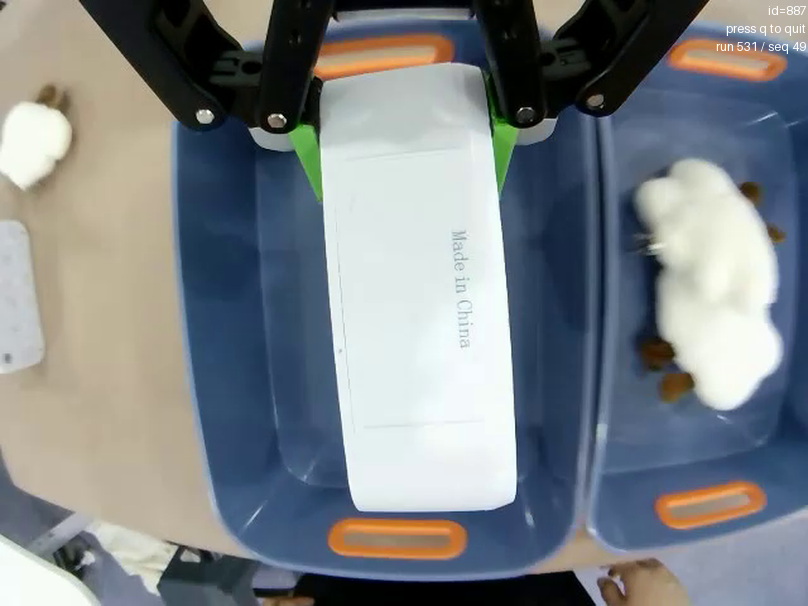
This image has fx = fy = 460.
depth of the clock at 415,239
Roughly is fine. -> It's 5 inches away.
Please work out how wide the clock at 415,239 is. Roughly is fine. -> Just about 2 inches.
